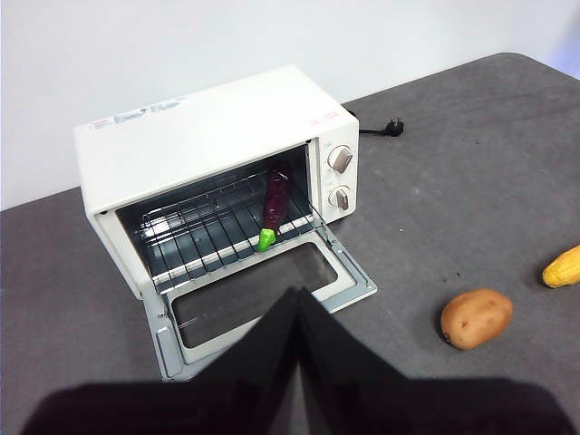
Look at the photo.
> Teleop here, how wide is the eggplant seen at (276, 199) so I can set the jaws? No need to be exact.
about 3 cm
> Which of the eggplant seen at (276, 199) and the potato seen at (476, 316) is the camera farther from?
the eggplant
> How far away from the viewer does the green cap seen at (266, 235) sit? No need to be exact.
about 56 cm
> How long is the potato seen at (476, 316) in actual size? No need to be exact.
about 9 cm
